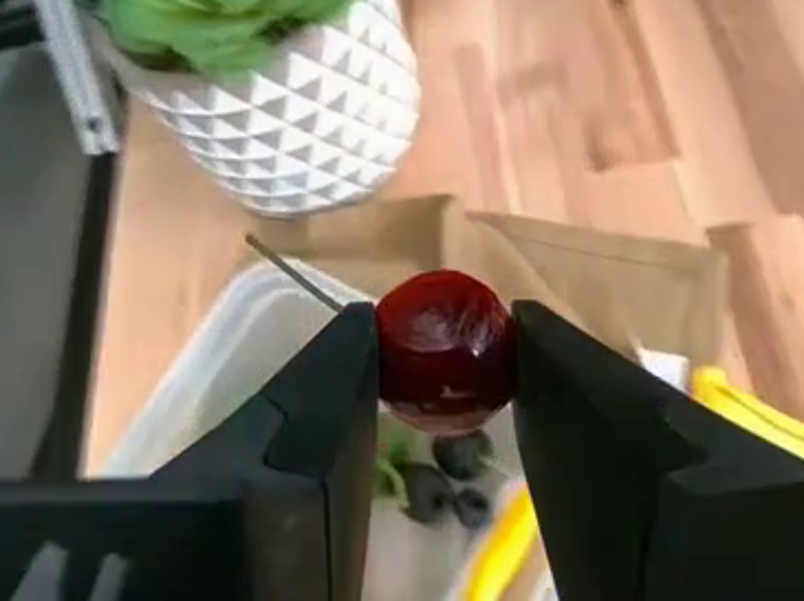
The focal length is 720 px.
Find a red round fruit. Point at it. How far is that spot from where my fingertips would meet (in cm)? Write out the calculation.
Where the fingertips would meet: at (454, 333), depth ≈ 10.9 cm
Red round fruit: at (441, 318), depth ≈ 10.1 cm
Forward = object depth - fingertip depth = 10.1 - 10.9 = -0.8 cm
Right of the fingertips ≈ -0.3 cm
Down from the fingertips ≈ -0.3 cm
Distance = √(forward² + right² + down²) = √((-0.8)² + (-0.3)² + (-0.3)²) = 0.9 cm
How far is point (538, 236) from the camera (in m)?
0.35
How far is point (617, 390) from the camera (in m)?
0.07
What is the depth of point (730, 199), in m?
0.34
